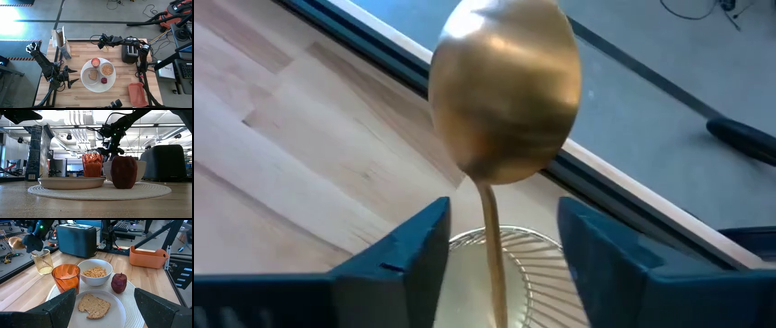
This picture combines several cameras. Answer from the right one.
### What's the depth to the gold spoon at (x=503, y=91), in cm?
8.2 cm

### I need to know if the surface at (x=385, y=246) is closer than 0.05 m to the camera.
Nope

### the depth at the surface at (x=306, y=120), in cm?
23.1 cm

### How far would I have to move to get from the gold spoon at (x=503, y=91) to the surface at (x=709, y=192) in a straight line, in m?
1.570 m

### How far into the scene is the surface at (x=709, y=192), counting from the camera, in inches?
51.1 in

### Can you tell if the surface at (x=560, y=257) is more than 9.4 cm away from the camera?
Yep

